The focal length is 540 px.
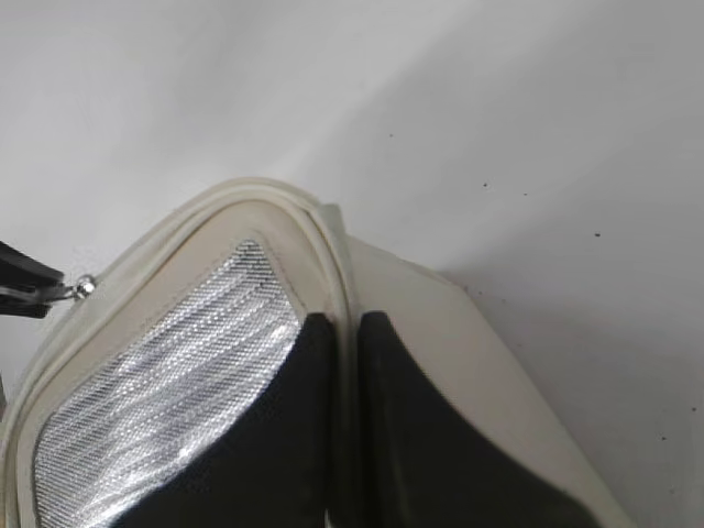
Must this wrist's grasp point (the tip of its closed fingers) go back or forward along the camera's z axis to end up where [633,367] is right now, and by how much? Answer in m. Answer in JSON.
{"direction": "forward", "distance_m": 0.075}

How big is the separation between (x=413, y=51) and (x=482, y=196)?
0.287ft

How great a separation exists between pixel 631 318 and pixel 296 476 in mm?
174

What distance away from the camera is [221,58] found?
1.111ft

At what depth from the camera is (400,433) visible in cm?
7.3

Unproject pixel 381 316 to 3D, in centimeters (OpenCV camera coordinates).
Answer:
(0.6, 1.5, 11.5)

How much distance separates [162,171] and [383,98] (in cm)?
15.4

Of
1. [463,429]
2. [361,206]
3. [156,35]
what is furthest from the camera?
[156,35]

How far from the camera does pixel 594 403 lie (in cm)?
19.9

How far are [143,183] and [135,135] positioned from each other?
3.8 centimetres

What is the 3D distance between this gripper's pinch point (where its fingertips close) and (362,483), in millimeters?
33

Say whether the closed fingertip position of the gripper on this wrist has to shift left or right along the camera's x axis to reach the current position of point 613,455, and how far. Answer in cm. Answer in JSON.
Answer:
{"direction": "right", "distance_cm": 9.3}

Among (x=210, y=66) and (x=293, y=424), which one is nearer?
(x=293, y=424)

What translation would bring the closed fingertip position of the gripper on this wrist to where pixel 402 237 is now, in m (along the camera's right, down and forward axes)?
(0.023, -0.029, 0.130)

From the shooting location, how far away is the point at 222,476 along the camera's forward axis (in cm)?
6.4

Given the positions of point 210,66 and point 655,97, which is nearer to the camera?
point 655,97

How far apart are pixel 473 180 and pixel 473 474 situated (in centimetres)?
18.9

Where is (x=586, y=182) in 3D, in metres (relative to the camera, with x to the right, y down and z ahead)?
(0.093, -0.025, 0.218)

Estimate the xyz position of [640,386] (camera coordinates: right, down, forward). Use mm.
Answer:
(102, 51, 193)

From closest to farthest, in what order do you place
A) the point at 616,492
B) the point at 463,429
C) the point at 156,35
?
the point at 463,429, the point at 616,492, the point at 156,35

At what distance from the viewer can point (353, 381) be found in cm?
10.3

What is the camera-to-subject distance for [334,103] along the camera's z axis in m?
0.288

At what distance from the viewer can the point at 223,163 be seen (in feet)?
1.042

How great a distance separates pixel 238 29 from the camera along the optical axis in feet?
1.106

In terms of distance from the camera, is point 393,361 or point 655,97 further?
point 655,97

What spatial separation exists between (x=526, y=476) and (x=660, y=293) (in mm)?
162

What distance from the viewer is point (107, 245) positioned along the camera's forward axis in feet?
1.149
